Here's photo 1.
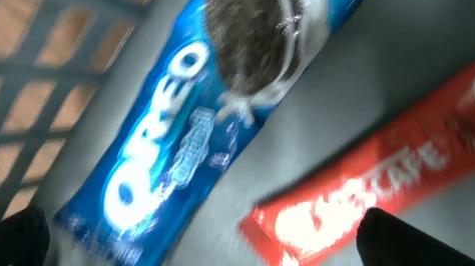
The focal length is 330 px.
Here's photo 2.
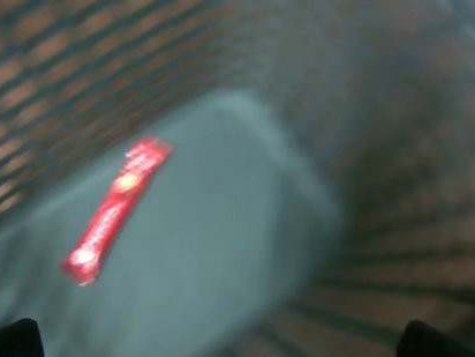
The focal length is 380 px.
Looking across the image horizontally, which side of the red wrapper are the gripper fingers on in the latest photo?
Right.
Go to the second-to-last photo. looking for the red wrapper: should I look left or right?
Right.
